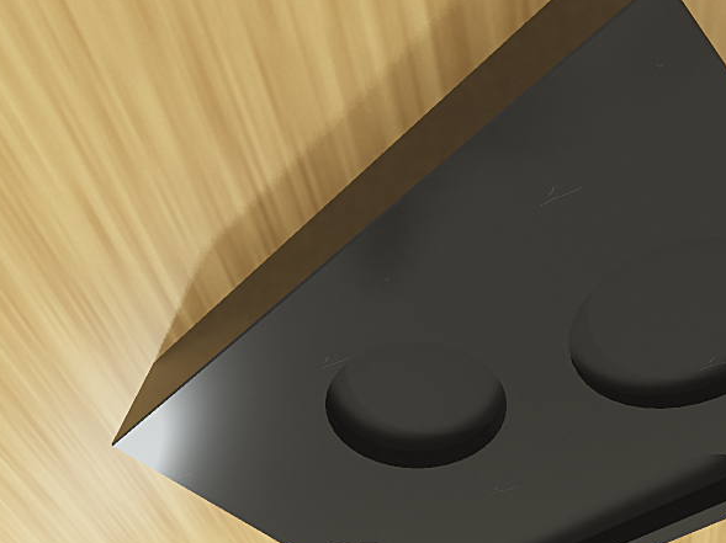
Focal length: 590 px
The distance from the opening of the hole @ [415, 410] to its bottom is 0.6 centimetres.
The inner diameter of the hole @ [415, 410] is 4.5 centimetres.
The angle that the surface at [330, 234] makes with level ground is 90°.
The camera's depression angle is 56°.
